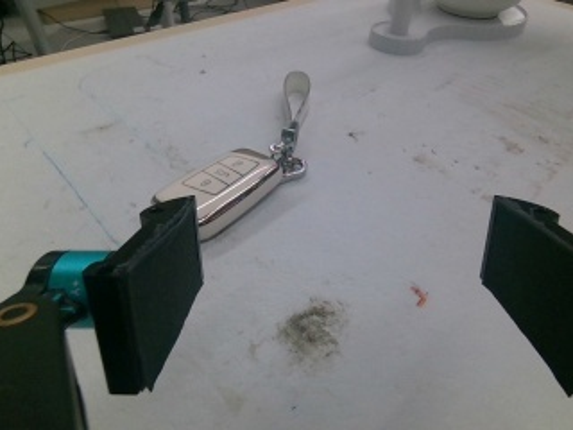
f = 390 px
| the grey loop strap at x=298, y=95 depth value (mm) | 294 |
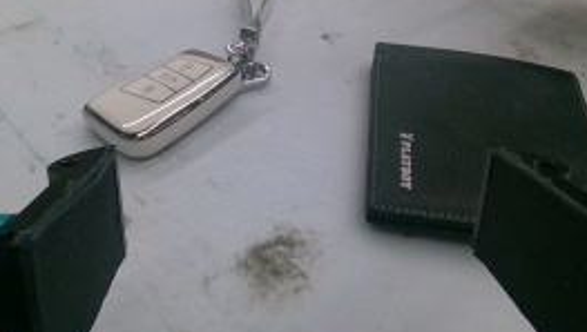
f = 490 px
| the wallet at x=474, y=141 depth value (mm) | 211 |
